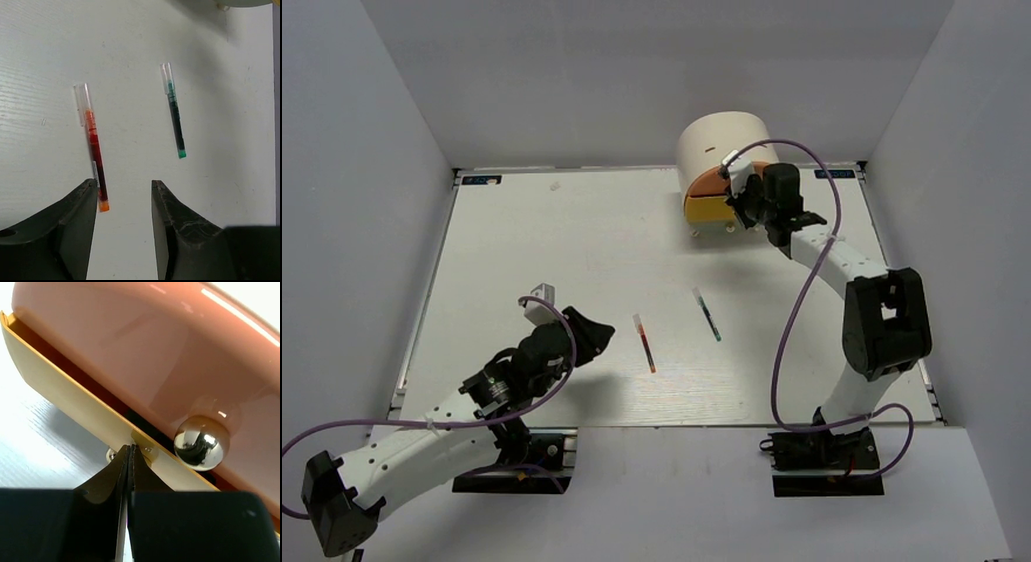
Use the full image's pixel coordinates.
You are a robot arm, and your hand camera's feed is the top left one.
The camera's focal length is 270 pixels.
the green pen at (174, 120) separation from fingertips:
0.263 meters
